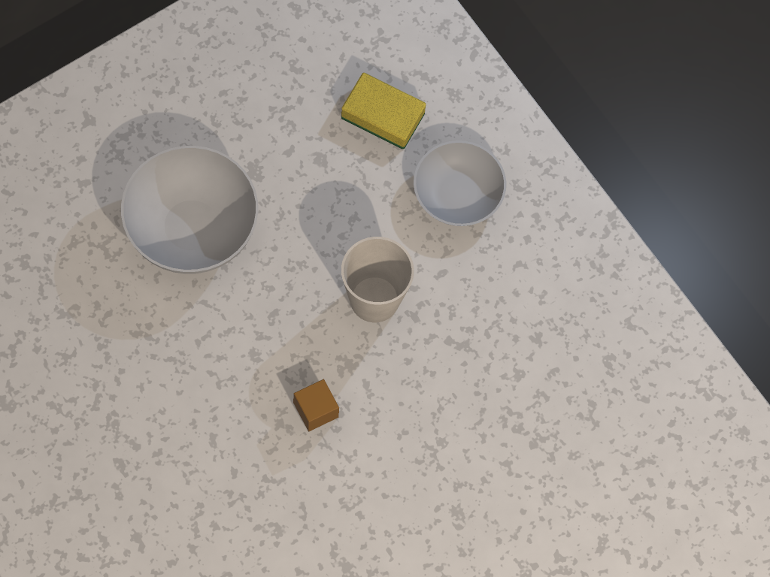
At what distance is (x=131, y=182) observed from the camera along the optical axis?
9.110ft

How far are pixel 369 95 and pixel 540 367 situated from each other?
40.2 centimetres

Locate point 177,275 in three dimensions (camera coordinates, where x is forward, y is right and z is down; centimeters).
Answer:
(279.7, -25.2, -1.6)

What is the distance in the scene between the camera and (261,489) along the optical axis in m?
2.706

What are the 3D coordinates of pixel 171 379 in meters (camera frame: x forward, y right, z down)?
(2.749, -0.255, 0.109)

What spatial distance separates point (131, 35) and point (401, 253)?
476 millimetres

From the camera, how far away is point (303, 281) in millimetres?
2800

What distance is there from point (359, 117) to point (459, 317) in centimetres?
28.1

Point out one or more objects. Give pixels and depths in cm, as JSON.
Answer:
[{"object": "block", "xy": [316, 405], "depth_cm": 270.3}]

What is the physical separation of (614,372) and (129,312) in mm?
589

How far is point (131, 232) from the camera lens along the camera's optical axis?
277.1cm

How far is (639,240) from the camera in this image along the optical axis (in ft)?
9.309

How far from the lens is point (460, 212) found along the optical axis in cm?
283.7

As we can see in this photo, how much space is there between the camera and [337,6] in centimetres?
293.5

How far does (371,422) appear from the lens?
2740mm
